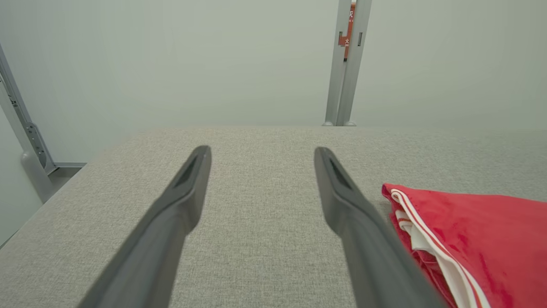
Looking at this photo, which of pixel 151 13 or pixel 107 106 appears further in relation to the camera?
pixel 107 106

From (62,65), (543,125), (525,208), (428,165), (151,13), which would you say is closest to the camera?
(525,208)

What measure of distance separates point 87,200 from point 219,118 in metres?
0.520

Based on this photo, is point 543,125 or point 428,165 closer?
point 428,165

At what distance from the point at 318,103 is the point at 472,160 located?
0.455 metres

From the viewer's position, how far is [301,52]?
705mm

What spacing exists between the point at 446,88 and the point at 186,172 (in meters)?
0.885

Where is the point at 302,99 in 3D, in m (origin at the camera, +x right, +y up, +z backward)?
(0.090, 0.166, -0.777)

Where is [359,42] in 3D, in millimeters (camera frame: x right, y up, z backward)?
(235, 303, -695)

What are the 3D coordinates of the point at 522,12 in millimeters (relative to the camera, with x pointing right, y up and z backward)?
(649, 367, -656)

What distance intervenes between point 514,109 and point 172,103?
1051 millimetres

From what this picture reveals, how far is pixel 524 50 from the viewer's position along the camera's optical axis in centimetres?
70.7

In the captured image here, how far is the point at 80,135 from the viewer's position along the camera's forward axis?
82.5 cm

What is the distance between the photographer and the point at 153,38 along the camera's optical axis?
67.1cm

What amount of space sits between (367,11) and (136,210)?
0.695m

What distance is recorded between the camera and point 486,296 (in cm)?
18.6

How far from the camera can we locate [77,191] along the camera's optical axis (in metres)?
0.334

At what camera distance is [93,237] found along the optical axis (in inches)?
10.43

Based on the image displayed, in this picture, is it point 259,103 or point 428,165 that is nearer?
point 428,165

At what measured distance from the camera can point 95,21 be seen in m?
0.640

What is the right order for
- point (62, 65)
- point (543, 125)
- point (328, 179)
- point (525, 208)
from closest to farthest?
point (328, 179) → point (525, 208) → point (62, 65) → point (543, 125)

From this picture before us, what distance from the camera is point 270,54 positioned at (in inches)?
27.78

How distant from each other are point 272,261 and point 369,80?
65.7 cm
